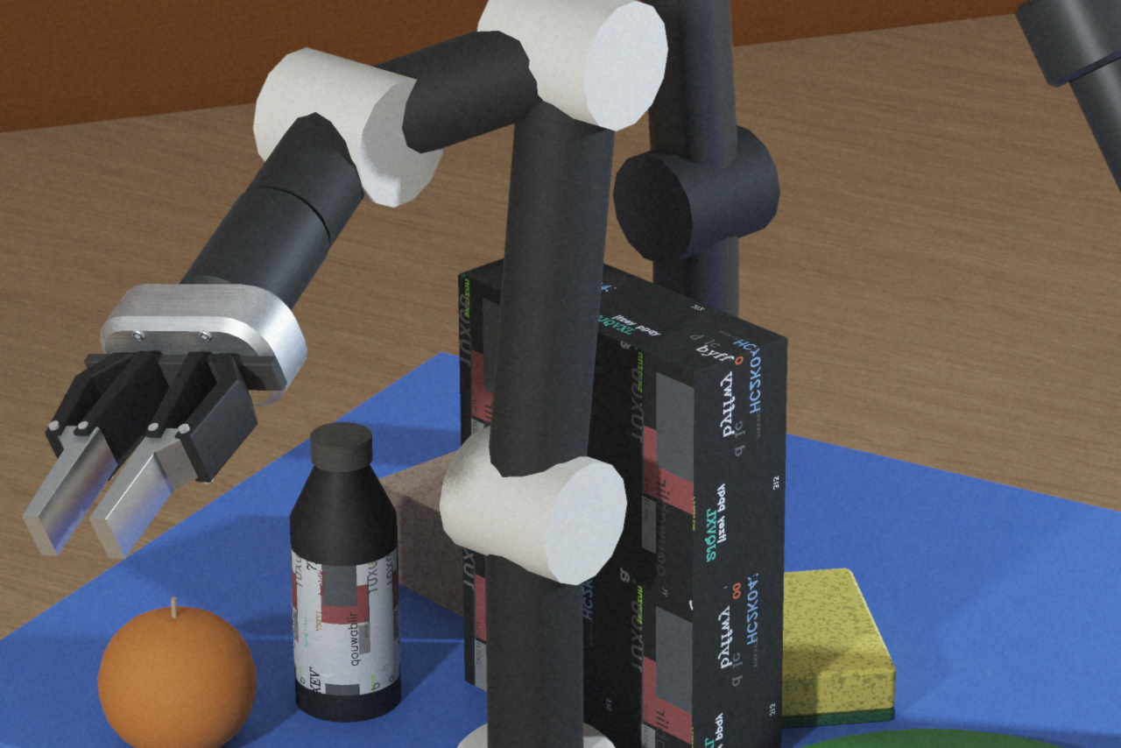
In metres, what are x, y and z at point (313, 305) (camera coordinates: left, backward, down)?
(0.257, -4.757, -0.072)

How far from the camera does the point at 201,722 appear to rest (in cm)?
217.9

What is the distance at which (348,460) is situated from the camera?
2.202 meters

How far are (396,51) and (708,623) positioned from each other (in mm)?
3244

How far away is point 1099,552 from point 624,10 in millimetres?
550

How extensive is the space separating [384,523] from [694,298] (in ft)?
0.988

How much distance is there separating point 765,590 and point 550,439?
16.3 centimetres

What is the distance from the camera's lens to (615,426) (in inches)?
84.18

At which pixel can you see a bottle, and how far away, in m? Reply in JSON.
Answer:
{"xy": [345, 582], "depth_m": 2.215}

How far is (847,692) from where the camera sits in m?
2.233

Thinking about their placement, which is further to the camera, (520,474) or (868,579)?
(868,579)

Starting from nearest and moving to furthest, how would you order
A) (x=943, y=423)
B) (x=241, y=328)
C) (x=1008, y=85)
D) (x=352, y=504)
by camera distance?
(x=241, y=328) → (x=352, y=504) → (x=943, y=423) → (x=1008, y=85)

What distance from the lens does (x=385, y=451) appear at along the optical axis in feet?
8.323

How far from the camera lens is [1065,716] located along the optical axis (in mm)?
2247

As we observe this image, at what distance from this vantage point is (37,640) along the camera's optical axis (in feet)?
7.641

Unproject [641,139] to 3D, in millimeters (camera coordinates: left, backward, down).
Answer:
(-92, -5193, -267)

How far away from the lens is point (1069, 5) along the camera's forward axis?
2.150m

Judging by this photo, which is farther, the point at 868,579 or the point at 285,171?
the point at 868,579
